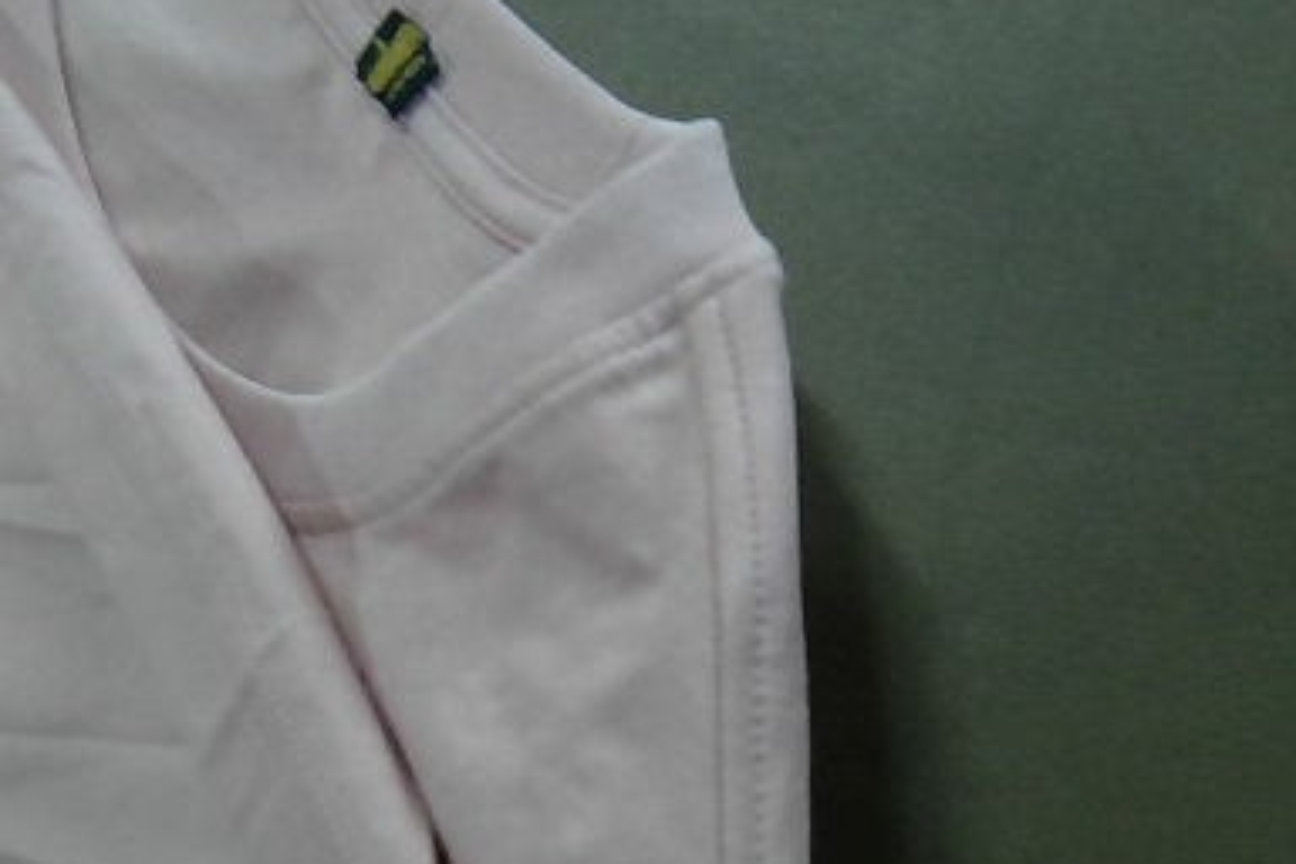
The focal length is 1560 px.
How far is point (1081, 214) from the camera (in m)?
0.218
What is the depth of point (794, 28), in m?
0.232
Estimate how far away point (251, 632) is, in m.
0.232
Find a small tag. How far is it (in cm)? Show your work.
Location: (393, 69)
Opposite edges: (368, 91), (425, 34)
Size in the image = sqrt((425 - 368)^2 + (91 - 34)^2) = 81 px
True size: about 1.2 cm
Depth = focal length * true size / size in the image = 1560 * 1.2 / 81 = 23.1 cm
